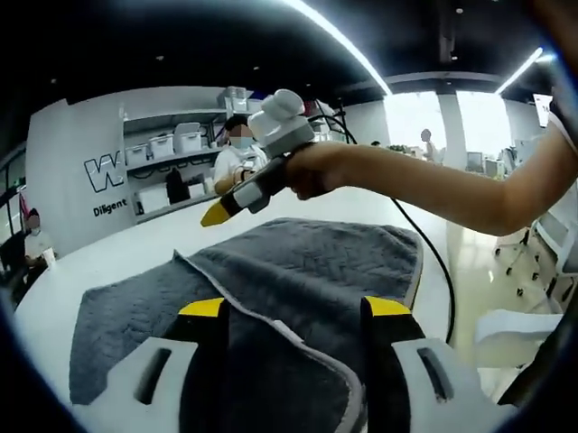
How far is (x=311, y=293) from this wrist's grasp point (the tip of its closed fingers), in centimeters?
5.3

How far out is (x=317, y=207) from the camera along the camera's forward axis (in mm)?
537

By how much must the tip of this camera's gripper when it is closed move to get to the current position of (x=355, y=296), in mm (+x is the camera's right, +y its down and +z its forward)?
(59, 22, 31)

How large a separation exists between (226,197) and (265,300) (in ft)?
0.431

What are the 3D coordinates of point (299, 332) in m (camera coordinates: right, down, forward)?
(0.006, 0.093, 0.132)

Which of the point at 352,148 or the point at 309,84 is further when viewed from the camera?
the point at 309,84

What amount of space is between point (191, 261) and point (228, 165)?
126.2 cm

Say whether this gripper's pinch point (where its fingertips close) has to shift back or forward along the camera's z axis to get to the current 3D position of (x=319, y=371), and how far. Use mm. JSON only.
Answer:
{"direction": "back", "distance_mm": 32}

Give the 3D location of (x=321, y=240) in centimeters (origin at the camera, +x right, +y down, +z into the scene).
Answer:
(4.7, 3.9, 30.0)

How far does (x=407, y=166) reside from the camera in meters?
0.168

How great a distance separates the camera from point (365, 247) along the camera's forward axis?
0.821ft

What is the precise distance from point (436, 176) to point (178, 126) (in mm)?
2501

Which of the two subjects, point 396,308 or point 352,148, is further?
point 352,148

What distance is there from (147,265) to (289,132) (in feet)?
1.181

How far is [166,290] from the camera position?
196mm

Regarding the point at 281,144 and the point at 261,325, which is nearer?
the point at 261,325

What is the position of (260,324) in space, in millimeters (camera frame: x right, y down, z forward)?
(-26, 87, 135)

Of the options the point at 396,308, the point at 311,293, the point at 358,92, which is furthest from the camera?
the point at 358,92

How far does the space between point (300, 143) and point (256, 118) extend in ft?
0.202

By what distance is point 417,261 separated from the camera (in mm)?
191

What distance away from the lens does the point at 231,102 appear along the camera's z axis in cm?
232.9

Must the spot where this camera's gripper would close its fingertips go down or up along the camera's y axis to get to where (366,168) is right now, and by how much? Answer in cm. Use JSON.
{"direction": "up", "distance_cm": 10.1}

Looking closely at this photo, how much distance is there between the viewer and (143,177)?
1.991m

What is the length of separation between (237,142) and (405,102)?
5031mm

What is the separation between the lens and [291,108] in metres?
0.192

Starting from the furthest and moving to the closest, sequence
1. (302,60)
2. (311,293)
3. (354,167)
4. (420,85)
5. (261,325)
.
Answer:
(420,85), (302,60), (354,167), (311,293), (261,325)

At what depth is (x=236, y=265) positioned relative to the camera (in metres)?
0.250
